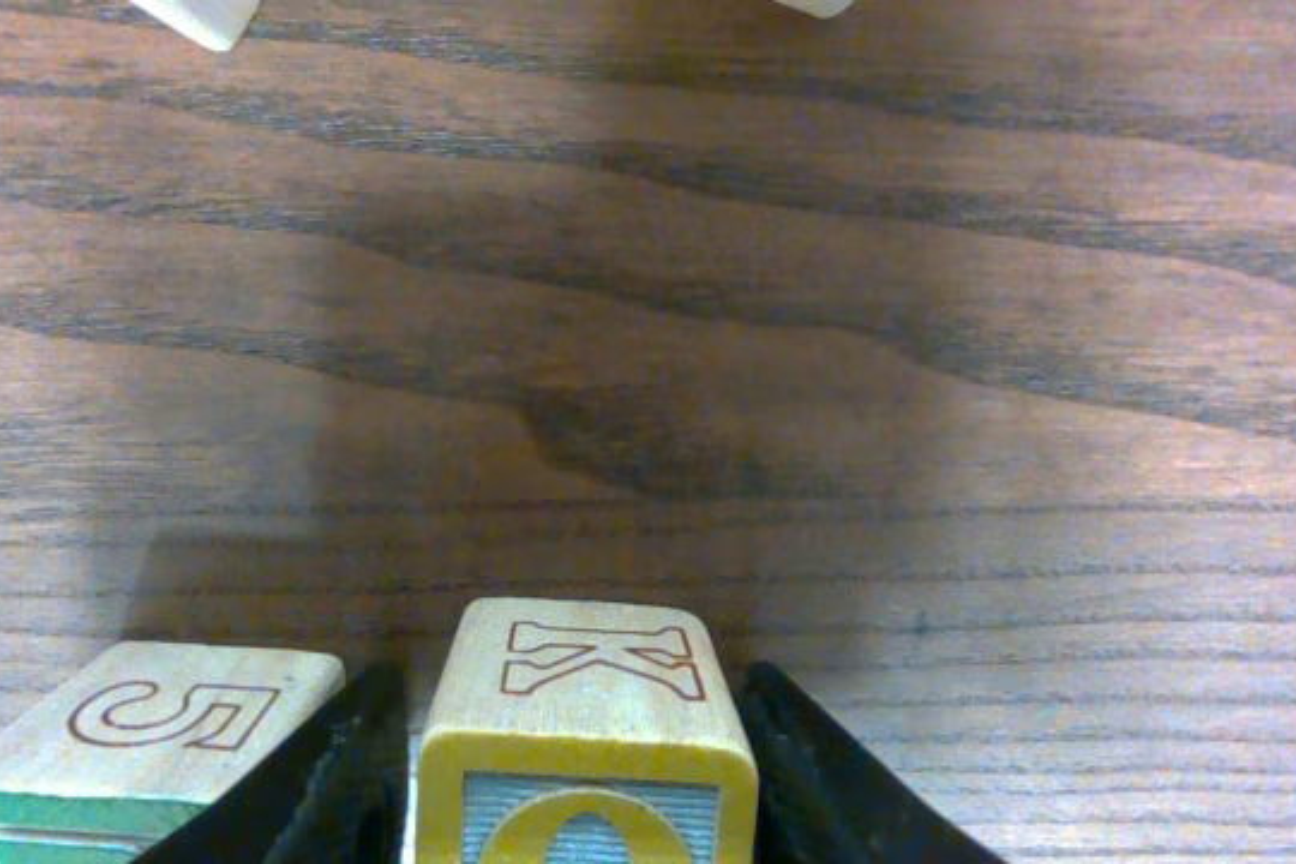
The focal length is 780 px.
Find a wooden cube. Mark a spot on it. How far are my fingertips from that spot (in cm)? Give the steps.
Where the fingertips would meet: pixel (555, 709), depth ≈ 9.5 cm
Wooden cube: pixel (586, 764), depth ≈ 7.0 cm
Forward = object depth - fingertip depth = 7.0 - 9.5 = -2.5 cm
Right of the fingertips ≈ 0.3 cm
Down from the fingertips ≈ -0.4 cm
Distance = sqrt(forward^2 + right^2 + down^2) = sqrt((-2.5)^2 + 0.3^2 + (-0.4)^2) = 2.5 cm
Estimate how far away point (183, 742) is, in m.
0.08
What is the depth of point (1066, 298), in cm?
8.9
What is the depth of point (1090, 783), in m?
0.10
